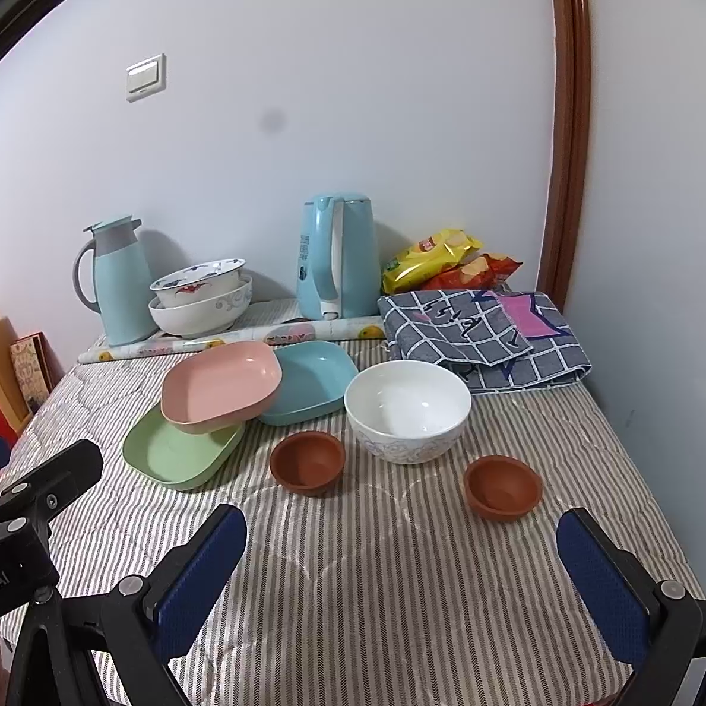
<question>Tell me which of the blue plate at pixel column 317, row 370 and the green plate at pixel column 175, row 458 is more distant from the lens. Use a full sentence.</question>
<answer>Of the pair the blue plate at pixel column 317, row 370 and the green plate at pixel column 175, row 458, the one farther out is the blue plate.</answer>
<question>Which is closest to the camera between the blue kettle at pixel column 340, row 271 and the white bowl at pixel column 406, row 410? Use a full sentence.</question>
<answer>In the comparison between the blue kettle at pixel column 340, row 271 and the white bowl at pixel column 406, row 410, the closer to the camera is the white bowl.</answer>
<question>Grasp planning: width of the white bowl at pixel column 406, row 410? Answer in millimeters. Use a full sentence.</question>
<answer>The white bowl at pixel column 406, row 410 is roughly 123 mm across.</answer>
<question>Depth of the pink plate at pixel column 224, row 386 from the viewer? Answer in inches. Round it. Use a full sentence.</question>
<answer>The camera sees the pink plate at pixel column 224, row 386 at a depth of 16 in.</answer>
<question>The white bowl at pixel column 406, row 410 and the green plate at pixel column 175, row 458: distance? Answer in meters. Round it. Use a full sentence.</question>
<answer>The estimated distance from the green plate at pixel column 175, row 458 to the white bowl at pixel column 406, row 410 is 0.27 m.</answer>
